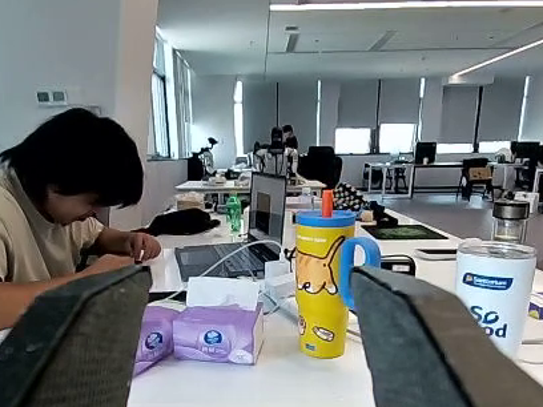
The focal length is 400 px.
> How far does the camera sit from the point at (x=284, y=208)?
About 40.4 inches.
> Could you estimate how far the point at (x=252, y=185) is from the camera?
About 47.7 inches.
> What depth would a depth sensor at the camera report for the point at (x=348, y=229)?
About 21.3 inches.
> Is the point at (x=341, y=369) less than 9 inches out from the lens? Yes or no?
No.
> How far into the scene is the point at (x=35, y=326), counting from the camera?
About 2.4 inches.
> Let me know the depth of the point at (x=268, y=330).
About 25.9 inches.
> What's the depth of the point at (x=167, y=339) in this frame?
About 21.7 inches.
